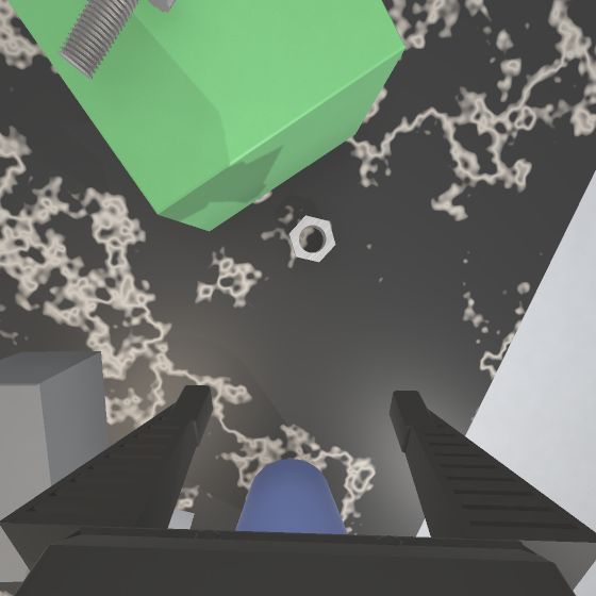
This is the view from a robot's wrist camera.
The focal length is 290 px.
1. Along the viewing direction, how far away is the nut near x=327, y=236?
It's 181 millimeters away.
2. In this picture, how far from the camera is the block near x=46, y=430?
Close to 153 millimeters.
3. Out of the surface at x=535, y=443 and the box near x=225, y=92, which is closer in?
The box near x=225, y=92 is nearer.
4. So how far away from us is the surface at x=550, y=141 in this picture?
The surface at x=550, y=141 sits about 192 millimeters away.
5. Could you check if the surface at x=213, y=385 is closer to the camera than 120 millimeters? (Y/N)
N
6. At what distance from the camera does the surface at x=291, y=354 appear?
It's roughly 205 millimeters from the lens.
